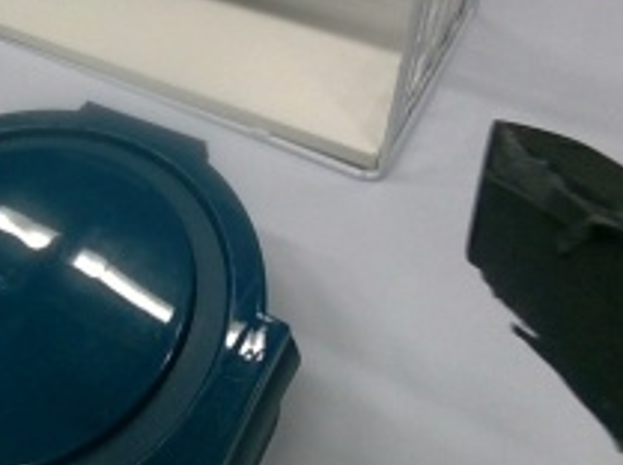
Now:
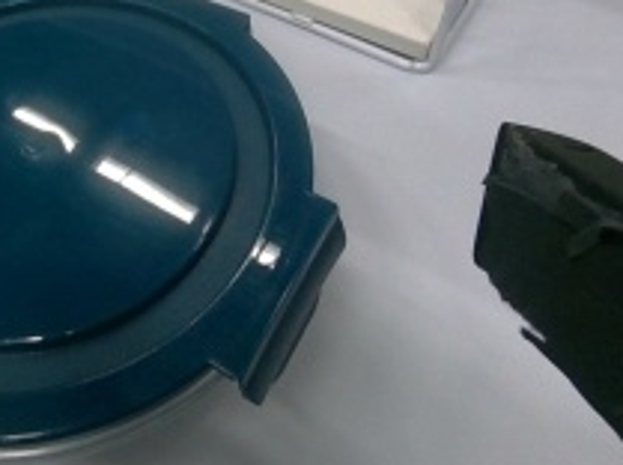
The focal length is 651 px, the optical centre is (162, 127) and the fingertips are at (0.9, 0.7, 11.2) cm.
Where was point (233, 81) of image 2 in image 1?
[191, 209]
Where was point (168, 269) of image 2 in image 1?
[133, 395]
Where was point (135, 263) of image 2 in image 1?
[102, 386]
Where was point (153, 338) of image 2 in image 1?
out of view
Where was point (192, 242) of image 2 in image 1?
[153, 369]
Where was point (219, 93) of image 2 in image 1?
[178, 218]
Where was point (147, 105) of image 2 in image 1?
[110, 226]
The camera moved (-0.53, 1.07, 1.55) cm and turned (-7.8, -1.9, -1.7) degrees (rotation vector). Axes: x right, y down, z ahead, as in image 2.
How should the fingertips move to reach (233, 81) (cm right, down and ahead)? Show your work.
In image 1: (191, 209)
Lens distortion: small
With the camera's turn undone = (191, 209) rotated by (7.8, 1.9, 1.7) degrees = (211, 121)
Parallax in y = 121 - 81 = 40 px
Pixels from centre = 121 - 127 = -6 px
Depth = (focal length · move down - pixels from centre · move ahead) / parallax = (651 · 1.07 - (-6) · 1.55) / 40 = (696.57 - (-9.3)) / 40 = 705.87 / 40 = 17.6 cm
Right of the camera = (x - centre x) · depth / focal length = (233 - 162) · 17.6 / 651 = 1.9 cm
Down from the camera = (y - centre y) · depth / focal length = (81 - 127) · 17.6 / 651 = -1.2 cm
Offset = (right, down, depth) - fingertips = (1.9, -1.2, 17.6) - (0.9, 0.7, 11.2) = (1.0, -1.9, 6.4) cm
Would closing now pinch that exact spot? no
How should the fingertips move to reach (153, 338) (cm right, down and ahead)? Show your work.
In image 1: out of view, so can't triangulate
Depth by eye ≈ 14.2 cm
Right of the camera = (x - centre x) · depth / focal length = (153 - 162) · 14.2 / 651 = -0.2 cm
Down from the camera = (y - centre y) · depth / focal length = (338 - 127) · 14.2 / 651 = 4.6 cm
Offset = (right, down, depth) - fingertips = (-0.2, 4.6, 14.2) - (0.9, 0.7, 11.2) = (-1.1, 3.9, 3.0) cm
Would closing now pinch that exact spot? no
